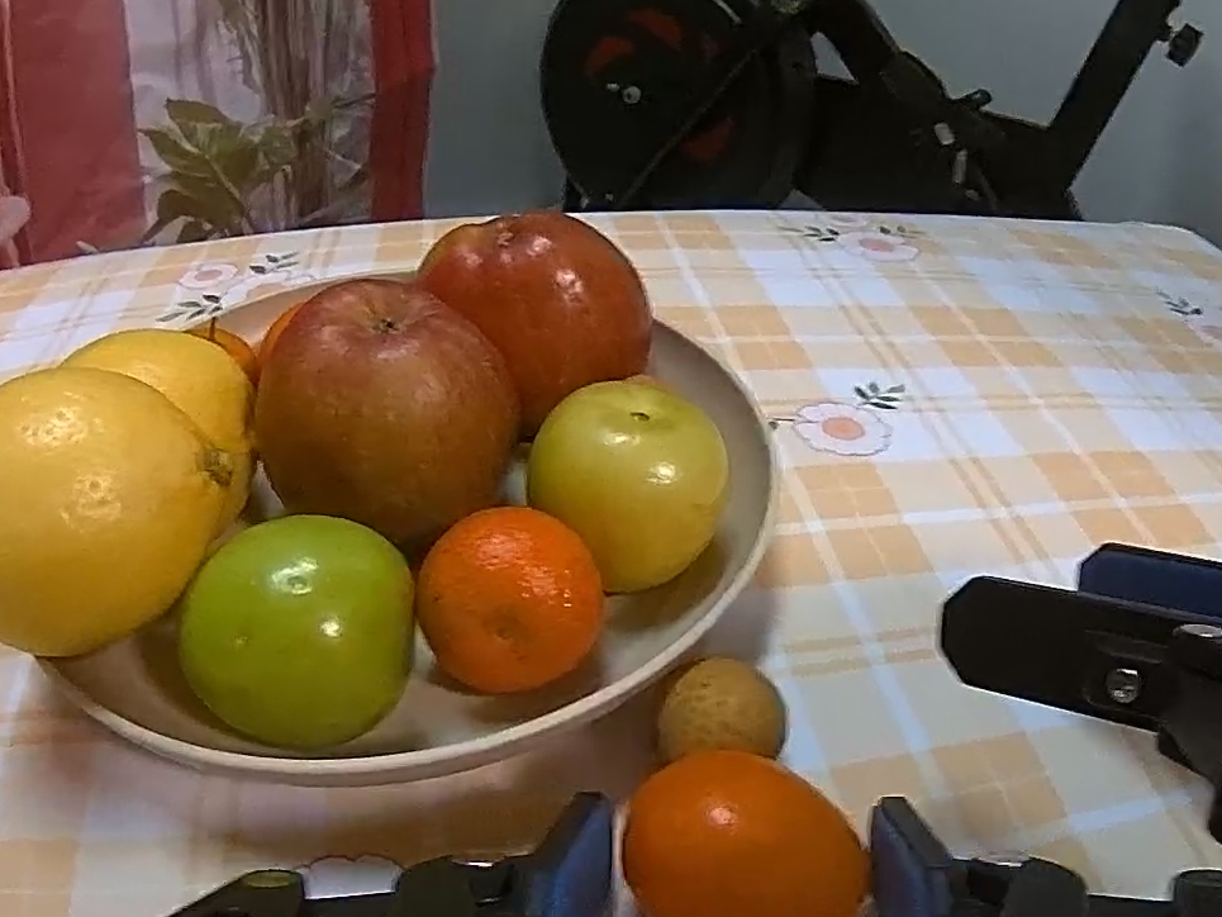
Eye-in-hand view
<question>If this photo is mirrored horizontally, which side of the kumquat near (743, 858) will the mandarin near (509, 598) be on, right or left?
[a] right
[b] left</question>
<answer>a</answer>
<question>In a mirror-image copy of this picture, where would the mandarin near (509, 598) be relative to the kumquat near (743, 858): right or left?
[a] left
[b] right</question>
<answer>b</answer>
